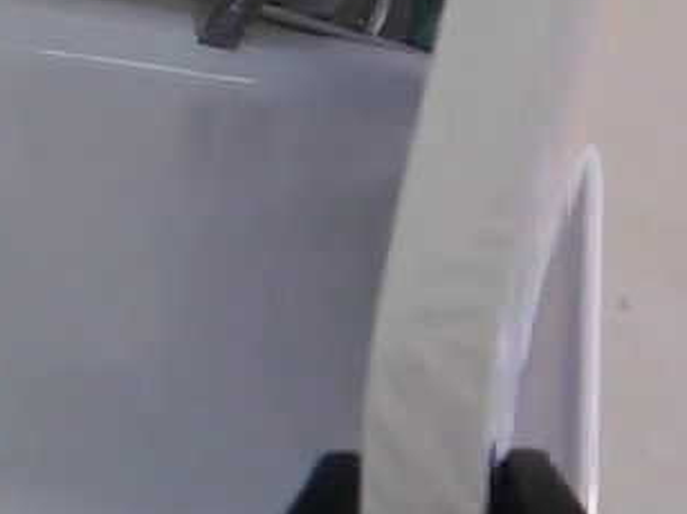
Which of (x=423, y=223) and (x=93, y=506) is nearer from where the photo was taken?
(x=423, y=223)

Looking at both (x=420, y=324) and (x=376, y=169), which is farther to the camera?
(x=376, y=169)

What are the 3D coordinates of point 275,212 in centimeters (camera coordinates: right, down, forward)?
(-1.8, -1.2, 29.4)

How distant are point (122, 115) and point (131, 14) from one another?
0.027m

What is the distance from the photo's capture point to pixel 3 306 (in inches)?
10.90

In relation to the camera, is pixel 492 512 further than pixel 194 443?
No

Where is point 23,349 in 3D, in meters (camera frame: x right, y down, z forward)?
(-0.077, 0.022, 0.276)

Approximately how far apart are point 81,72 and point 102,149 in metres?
0.020

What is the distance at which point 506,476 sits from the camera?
10.9 cm

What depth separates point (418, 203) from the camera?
0.096m

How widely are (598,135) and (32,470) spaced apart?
0.594 ft

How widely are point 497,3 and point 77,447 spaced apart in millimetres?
207

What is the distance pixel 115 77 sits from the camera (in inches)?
11.32

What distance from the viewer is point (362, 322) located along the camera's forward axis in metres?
0.297

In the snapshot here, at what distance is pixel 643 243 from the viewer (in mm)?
325

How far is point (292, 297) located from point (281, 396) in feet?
0.085

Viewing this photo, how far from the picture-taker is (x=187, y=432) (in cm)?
28.3

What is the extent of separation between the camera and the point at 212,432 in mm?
284

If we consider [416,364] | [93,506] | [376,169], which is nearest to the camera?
[416,364]

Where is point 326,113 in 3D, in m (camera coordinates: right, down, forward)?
(-0.004, -0.039, 0.300)

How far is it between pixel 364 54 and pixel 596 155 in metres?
0.076

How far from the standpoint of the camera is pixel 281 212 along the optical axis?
295 millimetres

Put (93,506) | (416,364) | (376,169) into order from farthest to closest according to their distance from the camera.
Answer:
(376,169), (93,506), (416,364)
